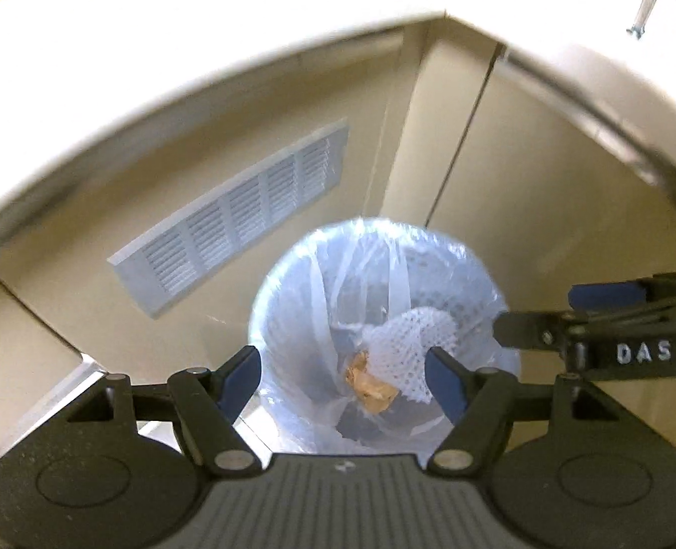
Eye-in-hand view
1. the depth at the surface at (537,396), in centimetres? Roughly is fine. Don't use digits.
eight centimetres
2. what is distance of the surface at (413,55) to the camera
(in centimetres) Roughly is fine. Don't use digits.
thirty-one centimetres
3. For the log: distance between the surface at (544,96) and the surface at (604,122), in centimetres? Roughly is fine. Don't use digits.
six centimetres
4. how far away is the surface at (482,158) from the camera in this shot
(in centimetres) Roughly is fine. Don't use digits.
thirty-five centimetres
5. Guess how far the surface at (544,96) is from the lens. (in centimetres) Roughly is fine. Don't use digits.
twenty-five centimetres
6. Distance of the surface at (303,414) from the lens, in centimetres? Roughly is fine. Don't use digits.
twenty-eight centimetres
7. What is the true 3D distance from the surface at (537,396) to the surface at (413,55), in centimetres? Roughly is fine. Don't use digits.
thirty-three centimetres
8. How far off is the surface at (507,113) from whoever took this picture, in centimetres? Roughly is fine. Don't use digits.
twenty-nine centimetres
